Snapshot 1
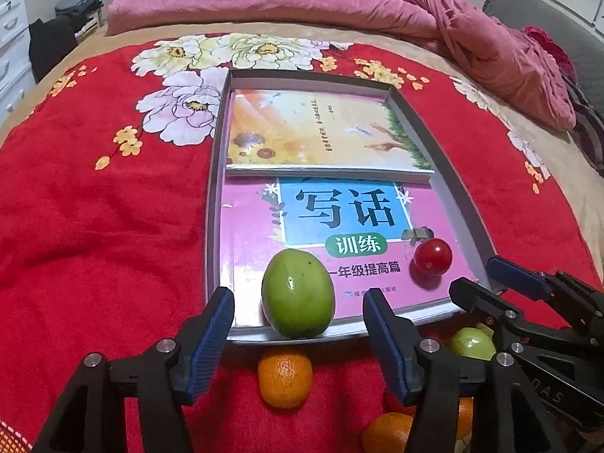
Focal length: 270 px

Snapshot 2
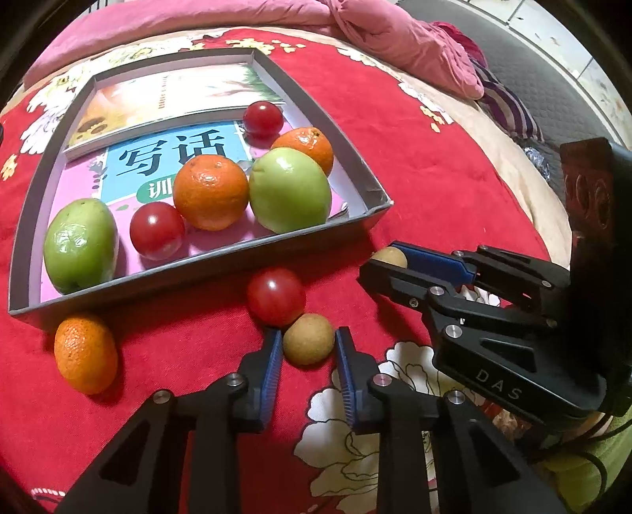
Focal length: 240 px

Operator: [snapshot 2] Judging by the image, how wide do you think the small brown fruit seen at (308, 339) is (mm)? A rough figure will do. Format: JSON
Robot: {"estimate_mm": 27}
